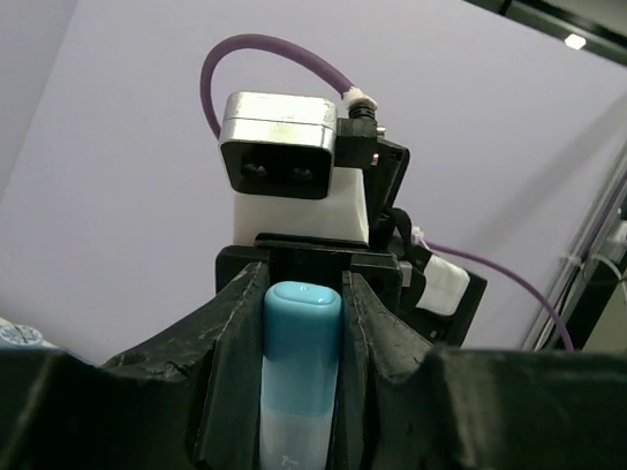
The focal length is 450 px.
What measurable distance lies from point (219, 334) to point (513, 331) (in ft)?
2.531

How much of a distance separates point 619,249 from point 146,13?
35.43 inches

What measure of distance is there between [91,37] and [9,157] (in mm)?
273

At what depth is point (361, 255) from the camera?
0.175 meters

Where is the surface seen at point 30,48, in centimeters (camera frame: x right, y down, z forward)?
(-48.8, -32.1, 78.1)

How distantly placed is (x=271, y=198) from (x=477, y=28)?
68.8cm

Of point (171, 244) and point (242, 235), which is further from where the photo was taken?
point (171, 244)

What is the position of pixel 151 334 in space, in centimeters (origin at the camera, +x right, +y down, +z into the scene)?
(-30.6, 18.9, 86.2)

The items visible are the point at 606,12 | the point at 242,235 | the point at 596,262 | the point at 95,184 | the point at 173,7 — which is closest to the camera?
the point at 242,235

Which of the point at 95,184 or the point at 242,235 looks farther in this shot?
the point at 95,184

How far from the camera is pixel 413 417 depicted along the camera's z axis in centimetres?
4.3

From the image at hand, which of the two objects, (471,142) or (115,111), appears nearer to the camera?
(471,142)

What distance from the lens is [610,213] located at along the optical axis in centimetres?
70.5

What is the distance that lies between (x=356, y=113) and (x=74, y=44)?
86.7 centimetres

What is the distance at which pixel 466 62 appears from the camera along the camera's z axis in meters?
0.725

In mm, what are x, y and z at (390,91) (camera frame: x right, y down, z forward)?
(128, -239, 749)

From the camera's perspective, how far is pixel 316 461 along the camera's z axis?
0.466 feet

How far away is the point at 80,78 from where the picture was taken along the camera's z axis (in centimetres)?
84.2

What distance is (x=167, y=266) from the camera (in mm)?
847

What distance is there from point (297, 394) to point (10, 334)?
2.376 feet

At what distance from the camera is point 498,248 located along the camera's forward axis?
0.748 m

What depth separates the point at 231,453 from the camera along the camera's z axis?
8.7 cm

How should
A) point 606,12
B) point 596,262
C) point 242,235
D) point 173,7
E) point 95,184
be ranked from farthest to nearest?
point 606,12
point 95,184
point 173,7
point 596,262
point 242,235
